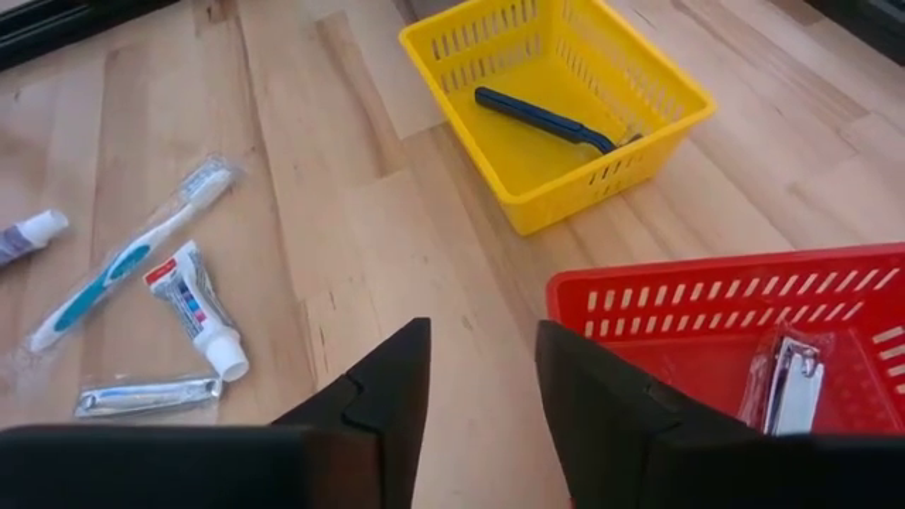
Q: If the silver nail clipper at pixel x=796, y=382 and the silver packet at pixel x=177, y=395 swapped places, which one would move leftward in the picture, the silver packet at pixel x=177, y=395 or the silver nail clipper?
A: The silver nail clipper
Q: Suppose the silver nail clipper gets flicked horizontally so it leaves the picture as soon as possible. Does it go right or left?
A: Right
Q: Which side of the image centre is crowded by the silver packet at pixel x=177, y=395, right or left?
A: Left
